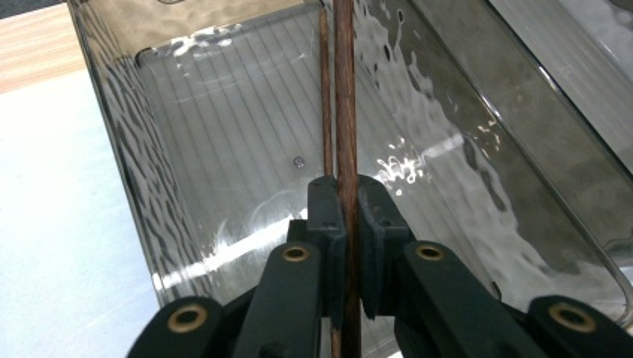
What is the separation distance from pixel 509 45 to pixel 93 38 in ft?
0.67

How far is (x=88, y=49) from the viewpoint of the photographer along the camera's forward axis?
140mm

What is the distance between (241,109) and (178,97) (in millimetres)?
44

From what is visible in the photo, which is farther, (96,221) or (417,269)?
(96,221)

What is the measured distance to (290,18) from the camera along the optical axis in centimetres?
24.9

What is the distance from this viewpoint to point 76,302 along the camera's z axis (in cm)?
17.5

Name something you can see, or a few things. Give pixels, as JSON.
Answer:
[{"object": "brown wooden chopstick", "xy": [344, 90]}]

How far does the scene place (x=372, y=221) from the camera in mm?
80

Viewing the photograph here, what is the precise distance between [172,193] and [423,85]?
0.15 meters

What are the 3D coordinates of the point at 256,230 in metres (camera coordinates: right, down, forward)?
(-0.036, 0.030, 0.192)

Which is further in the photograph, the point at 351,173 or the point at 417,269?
the point at 351,173

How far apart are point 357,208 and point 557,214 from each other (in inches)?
3.71

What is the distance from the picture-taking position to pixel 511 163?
5.62 inches

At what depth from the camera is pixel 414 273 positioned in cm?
6.5

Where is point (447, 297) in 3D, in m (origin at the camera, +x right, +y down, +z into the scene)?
(0.023, 0.021, 0.057)

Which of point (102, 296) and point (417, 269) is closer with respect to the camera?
point (417, 269)

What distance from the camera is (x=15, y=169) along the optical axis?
7.88 inches

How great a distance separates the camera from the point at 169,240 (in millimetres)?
140
